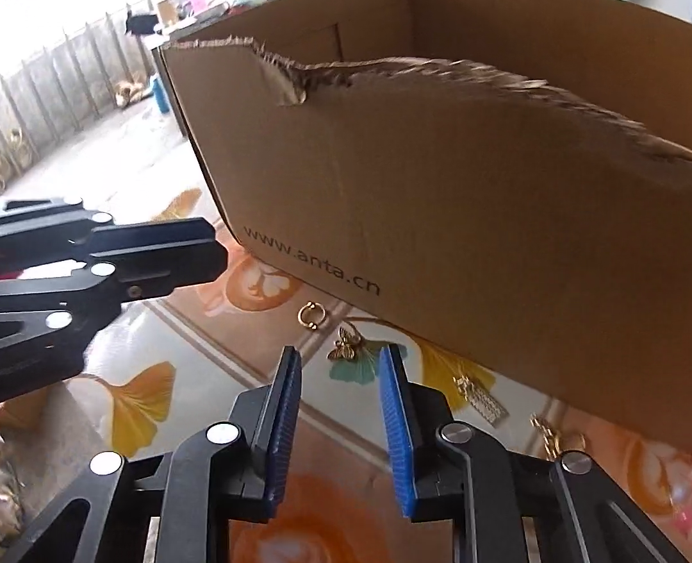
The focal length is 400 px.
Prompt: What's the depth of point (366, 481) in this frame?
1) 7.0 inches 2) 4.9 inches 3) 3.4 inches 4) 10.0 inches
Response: 2

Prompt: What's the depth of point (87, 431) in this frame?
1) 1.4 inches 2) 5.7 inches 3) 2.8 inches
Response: 2

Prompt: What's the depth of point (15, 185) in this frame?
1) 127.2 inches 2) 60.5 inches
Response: 2

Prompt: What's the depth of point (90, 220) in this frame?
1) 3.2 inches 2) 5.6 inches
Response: 2

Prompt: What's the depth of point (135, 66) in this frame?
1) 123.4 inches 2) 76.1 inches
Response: 2

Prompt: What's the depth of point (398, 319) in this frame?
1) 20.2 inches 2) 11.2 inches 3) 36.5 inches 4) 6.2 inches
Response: 4

